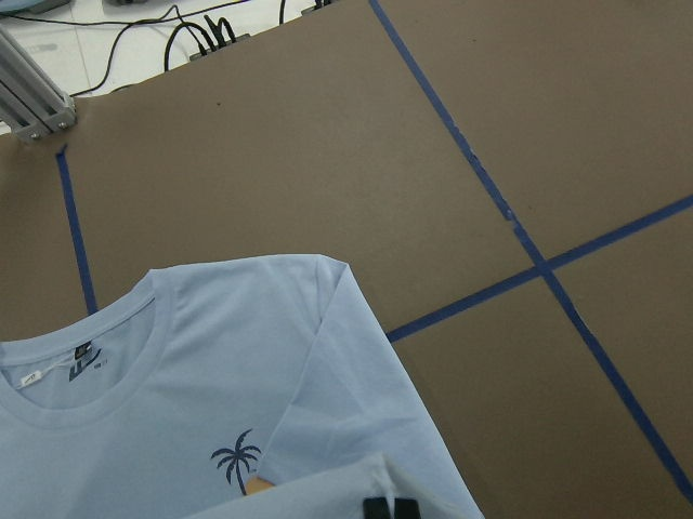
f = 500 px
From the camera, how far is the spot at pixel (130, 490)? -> Around 40.8 centimeters.
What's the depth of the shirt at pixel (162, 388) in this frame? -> About 43.9 centimeters from the camera.
